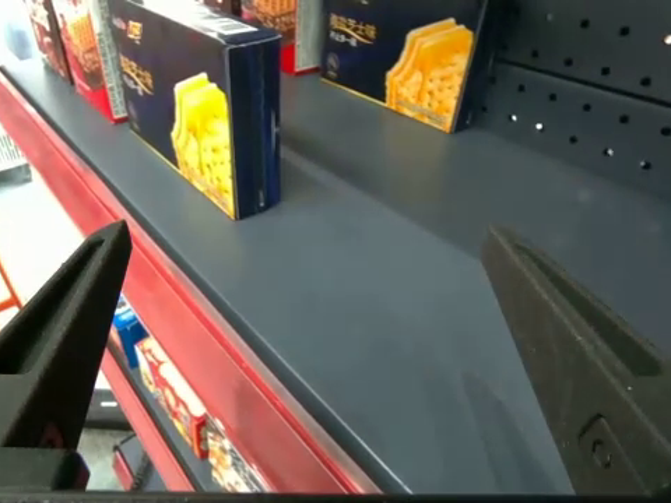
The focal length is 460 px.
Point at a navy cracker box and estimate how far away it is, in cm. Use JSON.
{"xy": [407, 55], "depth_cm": 40.0}
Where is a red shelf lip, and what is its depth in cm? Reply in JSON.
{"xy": [301, 461], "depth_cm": 18.7}
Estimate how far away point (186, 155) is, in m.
0.316
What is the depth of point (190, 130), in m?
0.296
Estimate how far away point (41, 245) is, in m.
1.521
